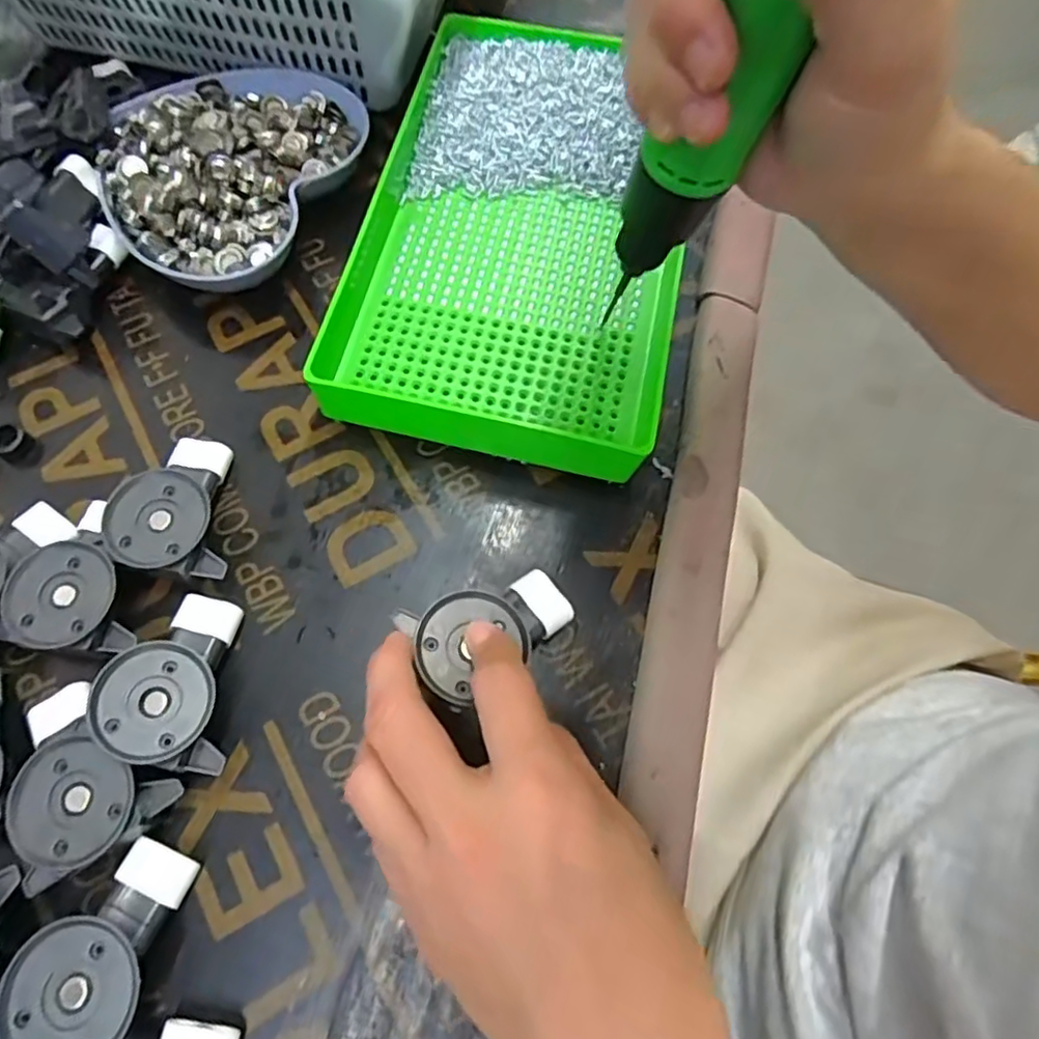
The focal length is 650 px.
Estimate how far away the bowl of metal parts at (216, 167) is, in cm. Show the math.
Opposite edges: (97, 166), (356, 166)
Physical span ≈ 13.8 cm
Span in the image = 356 − 97 = 259 px
Depth = focal length × physical span / span in the image = 650 × 13.8 / 259 = 34.6 cm
